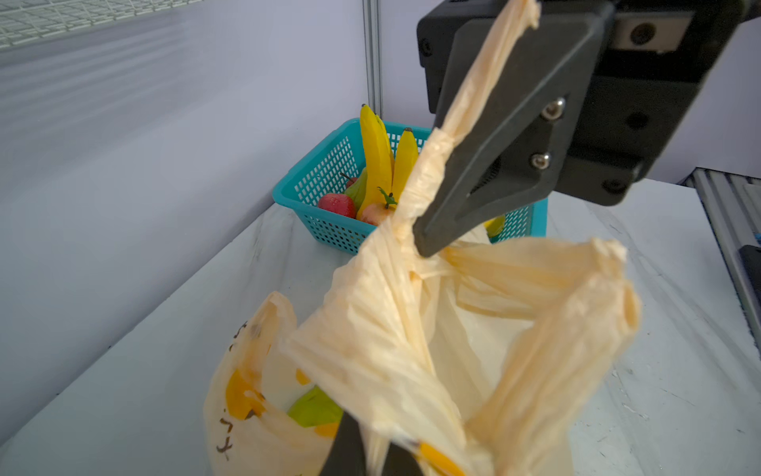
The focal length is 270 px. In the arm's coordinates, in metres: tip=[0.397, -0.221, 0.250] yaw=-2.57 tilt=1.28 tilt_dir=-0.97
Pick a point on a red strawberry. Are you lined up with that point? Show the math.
Red strawberry: at (334, 202)
Going straight down, the gripper lands: below the picture
Gap right in the picture ≈ -0.066 m
Gap up in the picture ≈ 0.287 m
Picture right, in the arm's axes = (cos(yaw), sin(yaw)) = (cos(-2.57), sin(-2.57)) = (-0.841, -0.541)
Picture up, in the arm's axes = (-sin(yaw), cos(yaw)) = (0.541, -0.841)
Move = gap right × picture right + gap up × picture up = -0.066 × (-0.841, -0.541) + 0.287 × (0.541, -0.841) = (0.211, -0.206) m
Target = tip + move = (0.397, -0.221) + (0.211, -0.206) = (0.608, -0.427) m
Distance to move = √(0.211² + (-0.206)²) = 0.295 m
Lined up (within 0.02 m)? 0.295 ≥ 0.02, so no
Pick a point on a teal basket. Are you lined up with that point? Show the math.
Teal basket: at (313, 179)
Going straight down, the gripper lands: below the picture
Gap right in the picture ≈ -0.107 m
Gap up in the picture ≈ 0.351 m
Picture right, in the arm's axes = (cos(yaw), sin(yaw)) = (cos(-2.57), sin(-2.57)) = (-0.841, -0.541)
Picture up, in the arm's axes = (-sin(yaw), cos(yaw)) = (0.541, -0.841)
Move = gap right × picture right + gap up × picture up = -0.107 × (-0.841, -0.541) + 0.351 × (0.541, -0.841) = (0.280, -0.237) m
Target = tip + move = (0.397, -0.221) + (0.280, -0.237) = (0.677, -0.458) m
Distance to move = √(0.280² + (-0.237)²) = 0.367 m
Lined up (within 0.02 m)? 0.367 ≥ 0.02, so no
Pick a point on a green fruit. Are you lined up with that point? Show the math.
Green fruit: at (358, 189)
Going straight down, the gripper lands: below the picture
Gap right in the picture ≈ -0.034 m
Gap up in the picture ≈ 0.338 m
Picture right, in the arm's axes = (cos(yaw), sin(yaw)) = (cos(-2.57), sin(-2.57)) = (-0.841, -0.541)
Picture up, in the arm's axes = (-sin(yaw), cos(yaw)) = (0.541, -0.841)
Move = gap right × picture right + gap up × picture up = -0.034 × (-0.841, -0.541) + 0.338 × (0.541, -0.841) = (0.211, -0.266) m
Target = tip + move = (0.397, -0.221) + (0.211, -0.266) = (0.608, -0.487) m
Distance to move = √(0.211² + (-0.266)²) = 0.340 m
Lined up (within 0.02 m)? 0.340 ≥ 0.02, so no
